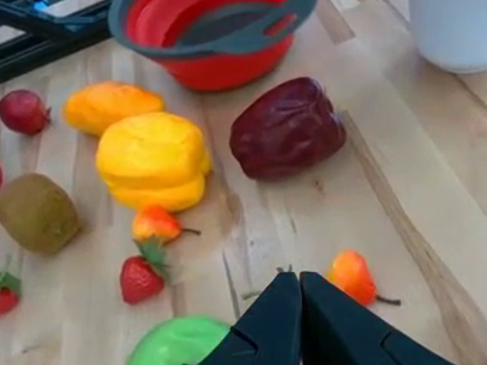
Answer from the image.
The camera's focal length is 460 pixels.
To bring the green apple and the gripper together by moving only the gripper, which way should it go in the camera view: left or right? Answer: left
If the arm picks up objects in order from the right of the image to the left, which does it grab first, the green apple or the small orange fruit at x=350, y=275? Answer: the small orange fruit
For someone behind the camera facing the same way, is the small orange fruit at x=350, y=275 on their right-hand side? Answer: yes
